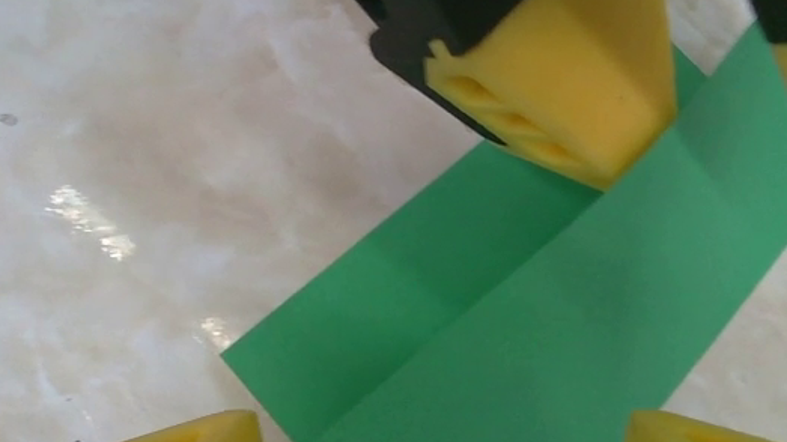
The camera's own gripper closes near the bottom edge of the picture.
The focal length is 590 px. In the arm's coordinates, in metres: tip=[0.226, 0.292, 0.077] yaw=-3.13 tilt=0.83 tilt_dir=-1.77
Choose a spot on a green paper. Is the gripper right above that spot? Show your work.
Green paper: at (345, 333)
Spot straight below the gripper: (385, 438)
Gap right in the image ≈ -0.012 m
Gap up in the image ≈ 0.027 m
Image right, in the arm's axes = (cos(yaw), sin(yaw)) = (cos(-3.13), sin(-3.13)) = (-1.000, -0.012)
Image up, in the arm's axes = (-sin(yaw), cos(yaw)) = (0.012, -1.000)
Move = gap right · image right + gap up · image up = -0.012 · (-1.000, -0.012) + 0.027 · (0.012, -1.000) = (0.012, -0.027) m
New position = tip + move = (0.226, 0.292) + (0.012, -0.027) = (0.238, 0.265) m
Distance to move = √(0.012² + (-0.027)²) = 0.030 m
Lined up (within 0.02 m)? 0.030 ≥ 0.02, so no
